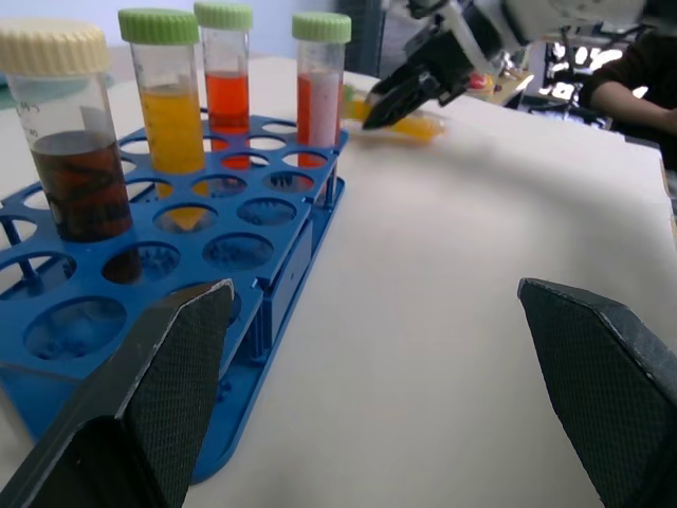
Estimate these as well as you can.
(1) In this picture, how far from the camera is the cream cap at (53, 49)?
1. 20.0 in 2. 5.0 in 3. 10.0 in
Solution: 2.
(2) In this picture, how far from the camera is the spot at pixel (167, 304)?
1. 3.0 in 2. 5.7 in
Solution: 1.
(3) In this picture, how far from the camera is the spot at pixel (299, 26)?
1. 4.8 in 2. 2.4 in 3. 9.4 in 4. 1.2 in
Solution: 3.
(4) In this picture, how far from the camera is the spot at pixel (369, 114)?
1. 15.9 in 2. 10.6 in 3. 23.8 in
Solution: 1.
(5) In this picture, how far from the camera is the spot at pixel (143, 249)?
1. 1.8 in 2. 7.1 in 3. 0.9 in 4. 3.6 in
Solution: 2.
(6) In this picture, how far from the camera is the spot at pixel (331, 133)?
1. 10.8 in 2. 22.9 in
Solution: 1.
